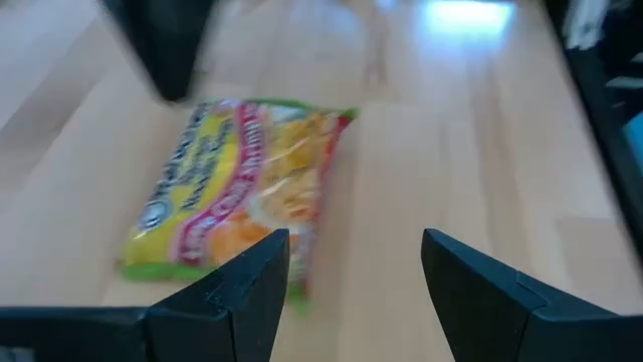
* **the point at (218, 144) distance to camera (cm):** 21.3
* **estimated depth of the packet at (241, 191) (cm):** 19.4
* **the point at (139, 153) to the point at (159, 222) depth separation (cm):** 6.1
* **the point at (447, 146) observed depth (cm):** 26.0
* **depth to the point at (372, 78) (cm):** 29.8
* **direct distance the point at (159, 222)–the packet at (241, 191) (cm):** 5.1
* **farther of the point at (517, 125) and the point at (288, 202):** point at (517, 125)
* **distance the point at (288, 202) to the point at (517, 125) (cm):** 21.1
